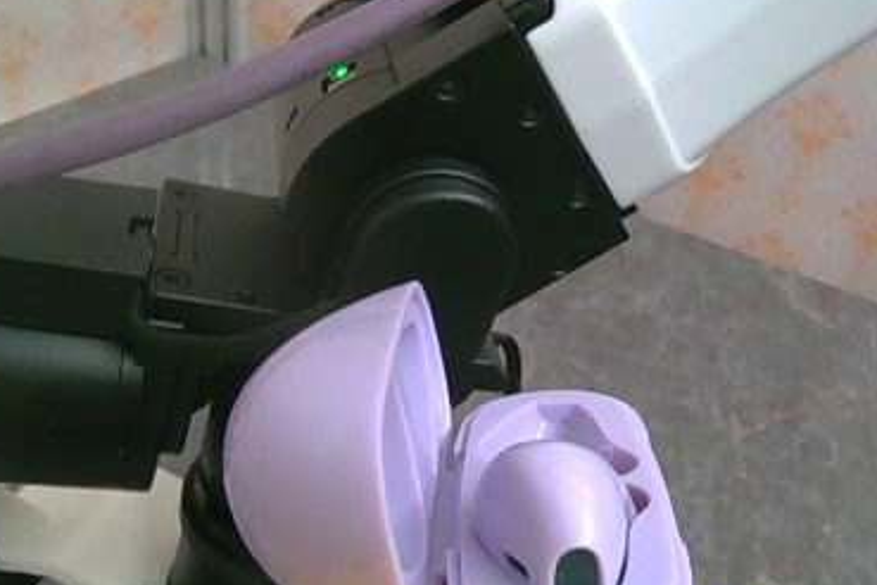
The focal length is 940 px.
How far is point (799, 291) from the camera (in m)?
0.697
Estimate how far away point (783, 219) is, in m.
0.763
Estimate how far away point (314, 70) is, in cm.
17.5
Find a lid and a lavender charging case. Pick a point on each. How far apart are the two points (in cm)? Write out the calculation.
Lid: pixel (341, 422), depth ≈ 7.4 cm
Lavender charging case: pixel (367, 510), depth ≈ 7.1 cm
Offset across the image ≈ 0.7 cm
Depth offset = 7.4 − 7.1 = 0.3 cm
Distance = √(offset across the image² + depth offset²) = √(0.7² + 0.3²) = 0.8 cm
